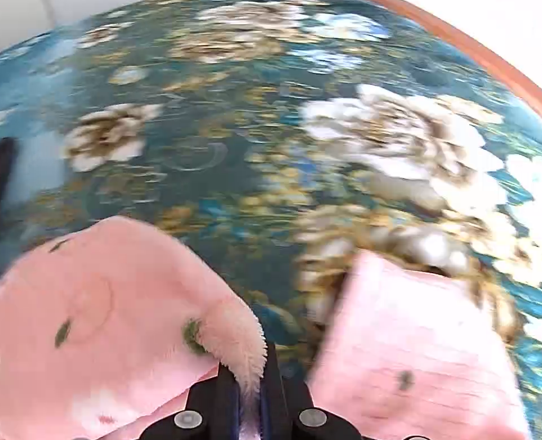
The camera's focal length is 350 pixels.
Tell me how far into the scene the point at (403,41) sits, measured from the camera. Tell me briefly.
64.9 centimetres.
Which of the point at (155,183) and the point at (129,63) is the camera farther from? Tell me briefly.
The point at (129,63), it's more distant.
The point at (47,75) or the point at (438,111), which one's closer? Tell me briefly.
The point at (438,111) is closer.
Is the point at (311,416) less than 3.4 centimetres out from the lens?
No
What's the distance to the point at (345,173) from the camera position? Tell me briefly.
About 38.4 centimetres from the camera.
